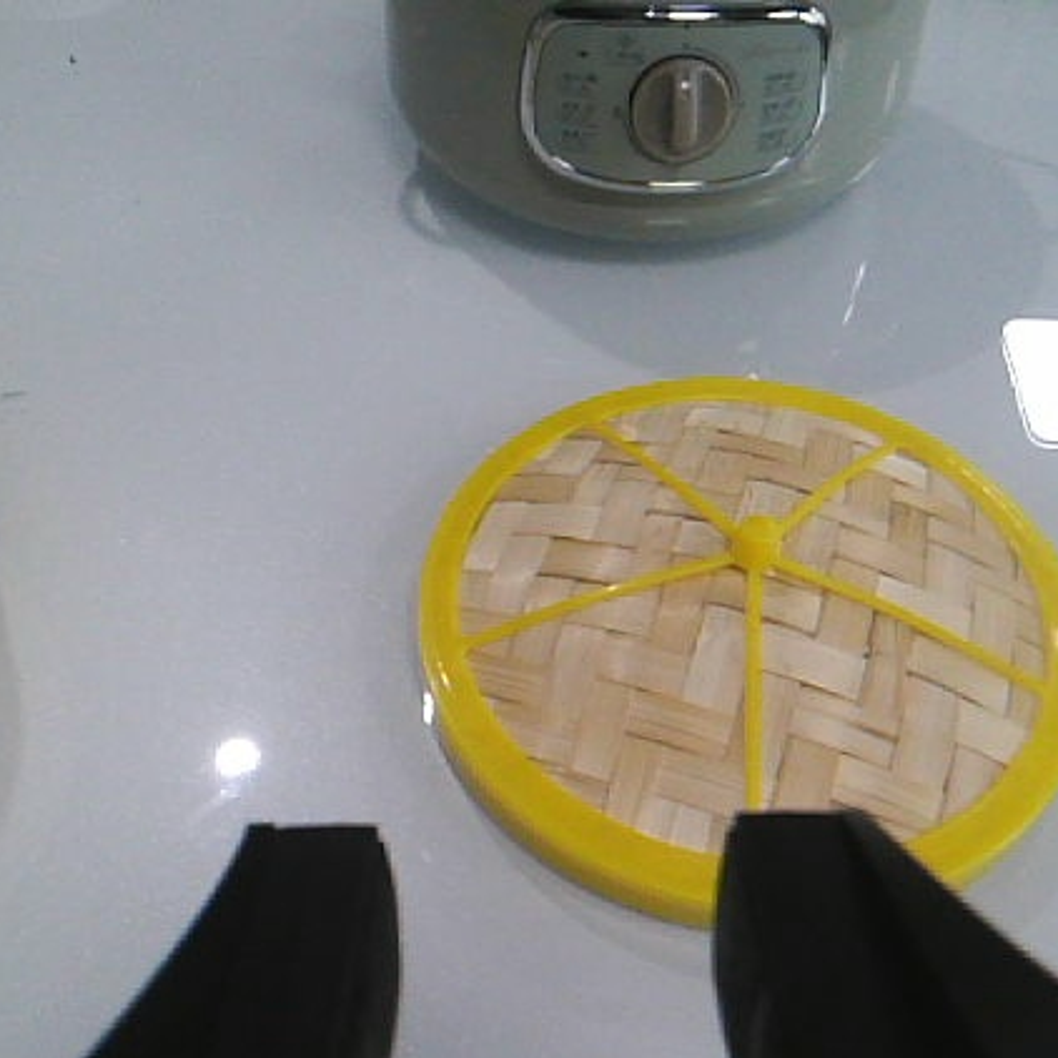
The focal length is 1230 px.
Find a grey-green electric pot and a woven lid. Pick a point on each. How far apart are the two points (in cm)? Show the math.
Grey-green electric pot: at (610, 119), depth ≈ 48.4 cm
Woven lid: at (718, 600), depth ≈ 38.7 cm
Gap across the image ≈ 18.8 cm
Depth gap = 48.4 - 38.7 = 9.7 cm
Total distance = sqrt(gap across the image^2 + depth gap^2) = sqrt(18.8^2 + 9.7^2) = 21.2 cm
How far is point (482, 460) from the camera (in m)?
0.478
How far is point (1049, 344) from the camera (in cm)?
52.4
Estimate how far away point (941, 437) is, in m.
0.489
